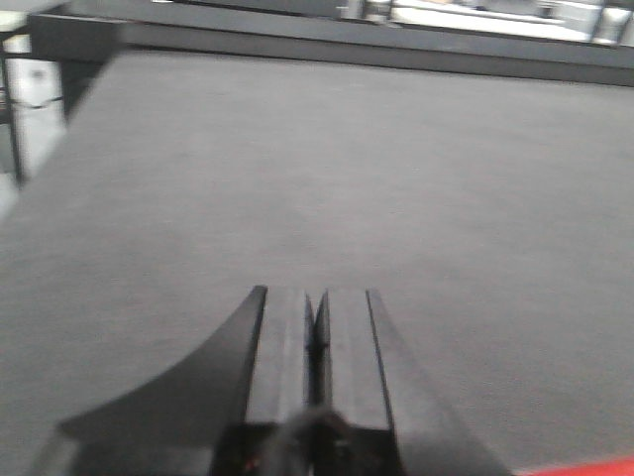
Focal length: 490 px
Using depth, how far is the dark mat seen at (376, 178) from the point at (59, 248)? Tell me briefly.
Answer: Looks like 31.0 cm.
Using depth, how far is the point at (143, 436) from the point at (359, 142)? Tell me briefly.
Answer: Looks like 57.6 cm.
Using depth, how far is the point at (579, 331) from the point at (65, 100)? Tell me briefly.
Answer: Looks like 110.9 cm.
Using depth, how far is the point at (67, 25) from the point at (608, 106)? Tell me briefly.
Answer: Looks like 117.4 cm.
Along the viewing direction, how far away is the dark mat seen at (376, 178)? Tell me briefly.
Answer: Roughly 51.9 cm from the viewpoint.
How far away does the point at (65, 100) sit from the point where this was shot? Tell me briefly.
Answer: Maybe 110.2 cm.
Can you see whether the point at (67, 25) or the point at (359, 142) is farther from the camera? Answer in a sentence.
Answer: That's the point at (67, 25).
